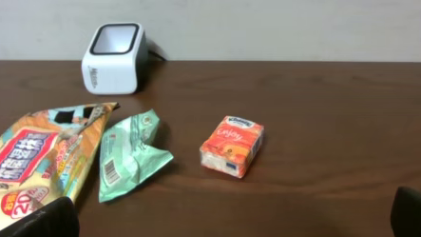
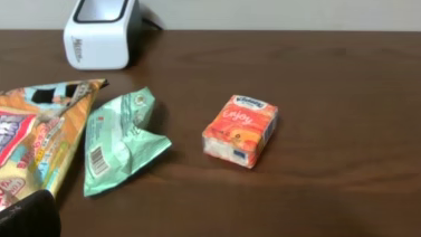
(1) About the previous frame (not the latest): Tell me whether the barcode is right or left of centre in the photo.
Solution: Left.
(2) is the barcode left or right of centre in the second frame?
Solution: Left.
